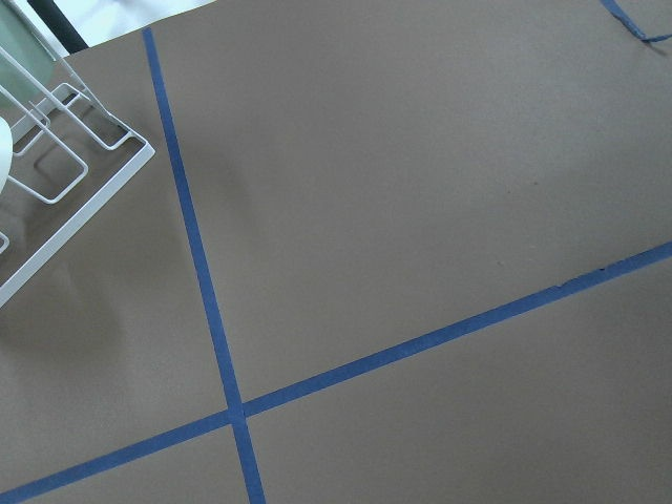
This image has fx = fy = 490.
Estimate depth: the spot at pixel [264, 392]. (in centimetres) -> 33.4 centimetres
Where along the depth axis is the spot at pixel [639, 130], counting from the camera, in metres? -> 0.372 metres
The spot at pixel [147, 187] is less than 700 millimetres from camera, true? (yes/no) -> Yes
